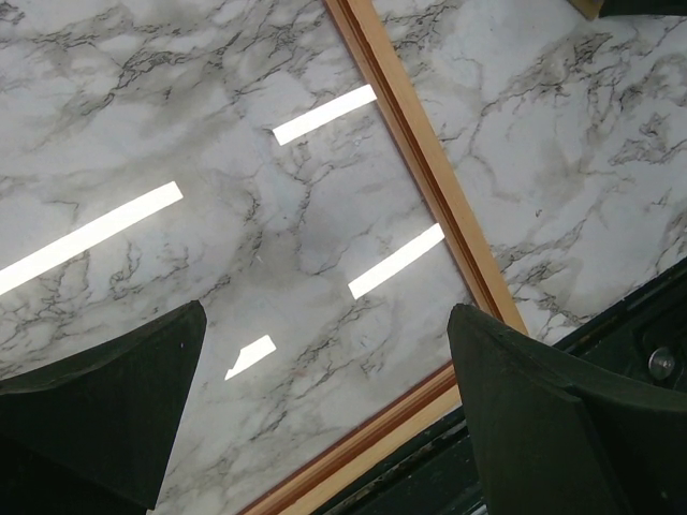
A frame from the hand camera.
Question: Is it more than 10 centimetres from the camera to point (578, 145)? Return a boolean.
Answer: true

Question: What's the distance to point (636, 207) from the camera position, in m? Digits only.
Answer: 0.357

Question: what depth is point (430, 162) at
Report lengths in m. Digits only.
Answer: 0.281

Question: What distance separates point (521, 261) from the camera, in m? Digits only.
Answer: 0.329

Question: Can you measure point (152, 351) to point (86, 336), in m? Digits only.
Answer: 0.176

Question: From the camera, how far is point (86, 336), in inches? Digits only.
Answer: 9.8

